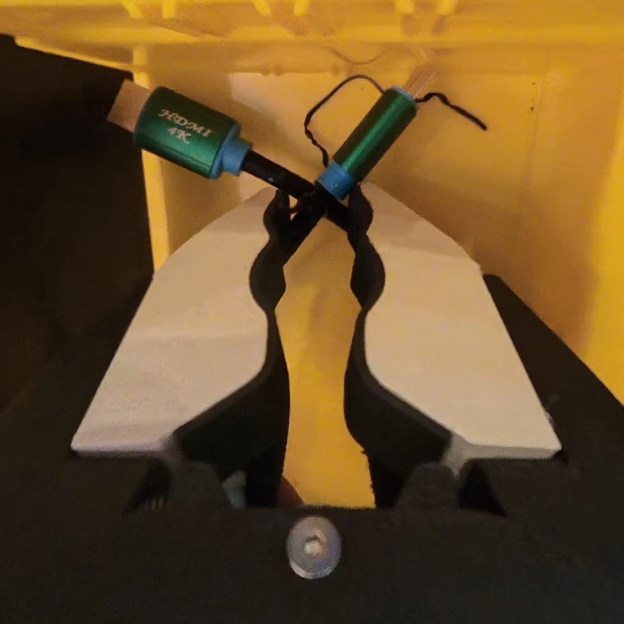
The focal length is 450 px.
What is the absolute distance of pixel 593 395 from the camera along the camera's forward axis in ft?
0.237

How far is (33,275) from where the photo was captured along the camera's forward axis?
0.397ft

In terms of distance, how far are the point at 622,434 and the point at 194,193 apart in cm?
14.3

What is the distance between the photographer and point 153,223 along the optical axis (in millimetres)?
169

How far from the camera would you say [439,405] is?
0.234ft

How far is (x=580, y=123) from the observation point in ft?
0.341

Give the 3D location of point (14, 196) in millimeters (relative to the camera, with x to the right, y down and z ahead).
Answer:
(-73, -30, 109)

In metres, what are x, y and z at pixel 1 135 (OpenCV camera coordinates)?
(-0.072, -0.042, 0.101)

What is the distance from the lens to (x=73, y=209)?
0.130 metres

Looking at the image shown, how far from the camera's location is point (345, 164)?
0.389ft

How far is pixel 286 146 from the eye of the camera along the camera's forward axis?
0.150 m

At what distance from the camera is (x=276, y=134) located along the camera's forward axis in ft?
0.489

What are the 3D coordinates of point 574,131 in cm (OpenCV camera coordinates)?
(6.7, -4.6, 10.7)
